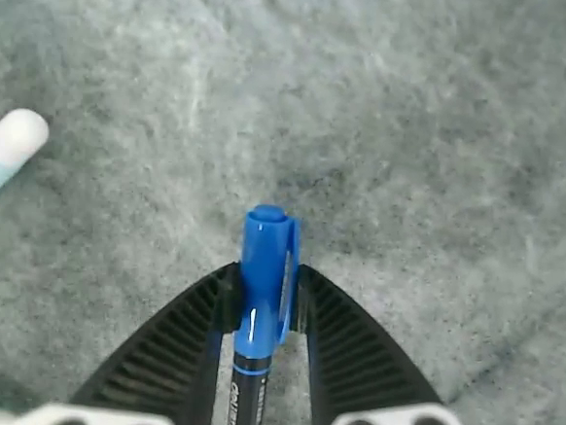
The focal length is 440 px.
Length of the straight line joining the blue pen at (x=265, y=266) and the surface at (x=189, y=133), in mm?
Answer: The distance is about 45 mm.
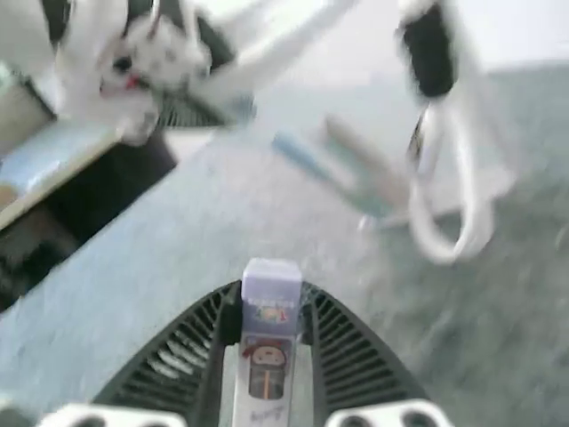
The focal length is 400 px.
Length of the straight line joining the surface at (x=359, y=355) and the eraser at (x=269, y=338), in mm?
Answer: The distance is about 36 mm.
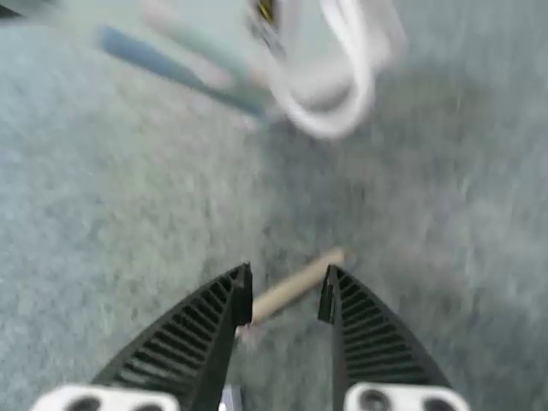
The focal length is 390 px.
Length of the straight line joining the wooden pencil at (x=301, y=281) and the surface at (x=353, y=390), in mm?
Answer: The distance is about 151 mm.
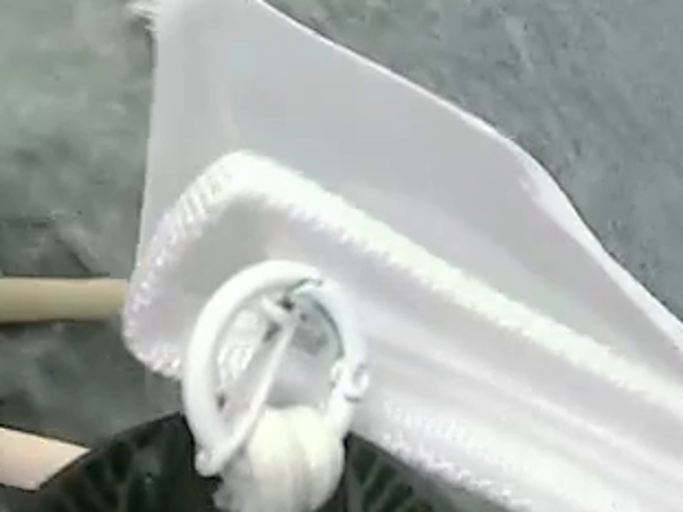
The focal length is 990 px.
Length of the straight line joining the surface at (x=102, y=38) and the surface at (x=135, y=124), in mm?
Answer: The distance is about 29 mm.
